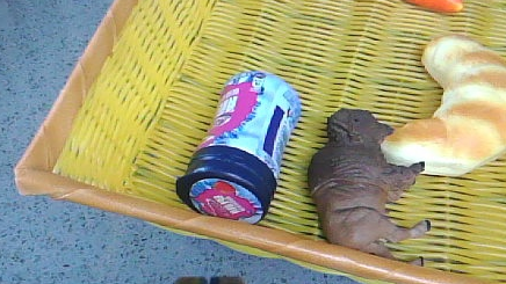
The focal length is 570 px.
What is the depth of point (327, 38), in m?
0.403
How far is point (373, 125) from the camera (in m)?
0.322
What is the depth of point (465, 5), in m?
0.423
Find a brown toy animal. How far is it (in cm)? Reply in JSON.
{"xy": [354, 182], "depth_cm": 30.4}
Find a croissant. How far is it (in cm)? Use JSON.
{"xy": [481, 118], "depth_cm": 31.9}
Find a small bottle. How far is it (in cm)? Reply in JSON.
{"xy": [230, 179], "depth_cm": 27.8}
